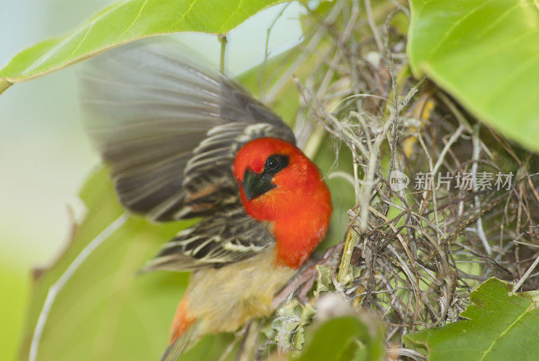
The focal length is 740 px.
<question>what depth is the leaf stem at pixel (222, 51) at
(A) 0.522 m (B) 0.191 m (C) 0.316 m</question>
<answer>C</answer>
